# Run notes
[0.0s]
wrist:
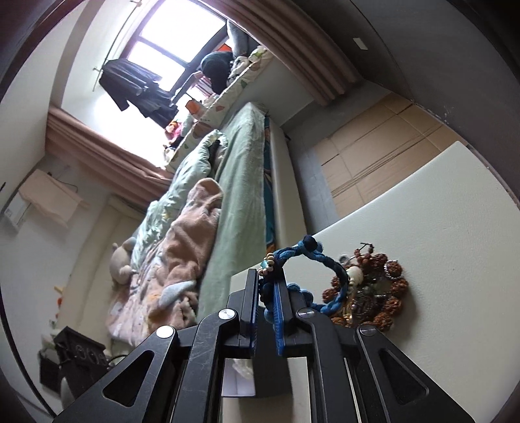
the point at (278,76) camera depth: 120.0cm
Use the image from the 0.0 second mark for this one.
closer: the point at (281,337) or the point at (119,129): The point at (281,337)
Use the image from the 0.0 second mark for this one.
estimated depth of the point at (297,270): 26.4cm
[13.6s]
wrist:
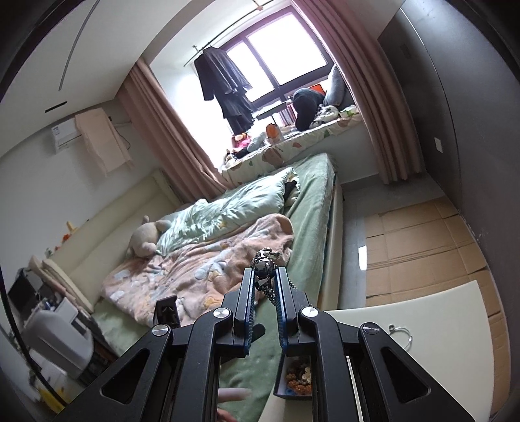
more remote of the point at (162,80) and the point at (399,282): The point at (162,80)
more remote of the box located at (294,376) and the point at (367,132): The point at (367,132)
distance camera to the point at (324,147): 154.2cm
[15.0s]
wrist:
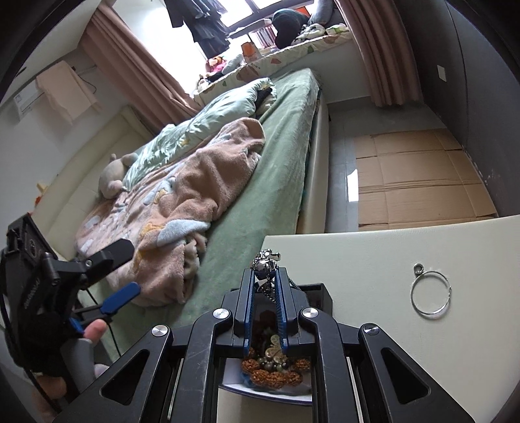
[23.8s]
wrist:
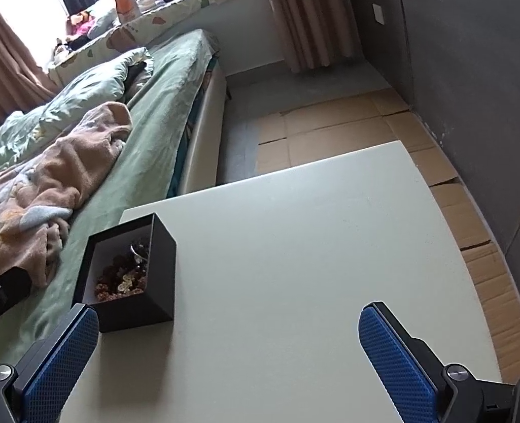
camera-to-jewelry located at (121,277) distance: 35.1cm
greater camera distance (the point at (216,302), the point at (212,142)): The point at (212,142)
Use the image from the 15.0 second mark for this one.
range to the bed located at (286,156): 46.6cm
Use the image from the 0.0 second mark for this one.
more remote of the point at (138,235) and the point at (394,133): The point at (138,235)
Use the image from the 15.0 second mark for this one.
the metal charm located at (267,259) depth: 13.2cm
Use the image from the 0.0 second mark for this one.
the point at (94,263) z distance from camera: 153.1cm
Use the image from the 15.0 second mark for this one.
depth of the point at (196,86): 168.3cm
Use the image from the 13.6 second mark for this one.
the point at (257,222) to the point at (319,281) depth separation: 24.3cm
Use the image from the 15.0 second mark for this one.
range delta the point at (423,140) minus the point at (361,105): -44.3cm
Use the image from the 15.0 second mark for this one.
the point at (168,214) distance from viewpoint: 40.5cm
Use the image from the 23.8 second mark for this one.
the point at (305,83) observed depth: 156.5cm
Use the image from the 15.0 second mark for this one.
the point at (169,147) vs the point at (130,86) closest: The point at (169,147)
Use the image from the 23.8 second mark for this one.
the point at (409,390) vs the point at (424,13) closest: The point at (409,390)
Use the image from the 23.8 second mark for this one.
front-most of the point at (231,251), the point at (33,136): The point at (231,251)
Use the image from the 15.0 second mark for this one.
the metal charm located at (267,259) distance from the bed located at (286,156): 38.6cm
